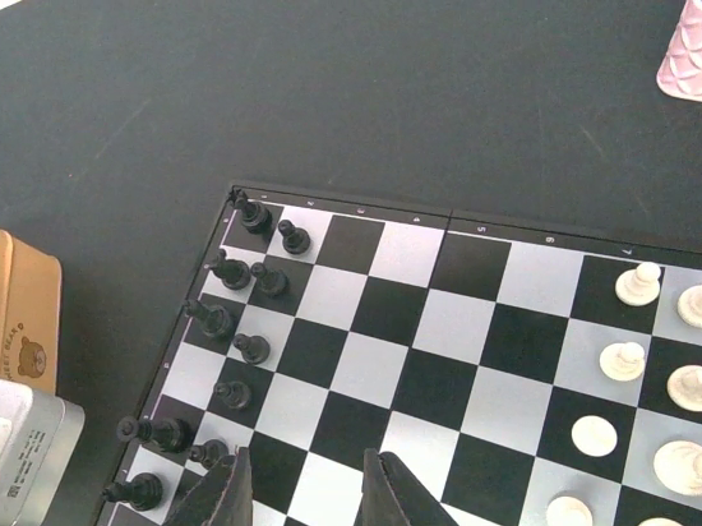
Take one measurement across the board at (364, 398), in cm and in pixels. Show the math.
Actual size ≈ 25.2 cm
Opposite edges: (146, 398), (669, 398)
Size in pixels = 669 − 146 = 523 px
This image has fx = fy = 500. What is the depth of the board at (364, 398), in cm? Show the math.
Depth = focal length × actual size / size in pixels = 500 × 25.2 / 523 = 24.1 cm
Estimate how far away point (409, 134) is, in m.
0.299
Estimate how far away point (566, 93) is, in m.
0.272
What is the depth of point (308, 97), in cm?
33.8
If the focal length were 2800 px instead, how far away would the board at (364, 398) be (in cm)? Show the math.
Depth = focal length × actual size / size in pixels = 2800 × 25.2 / 523 = 134.9 cm
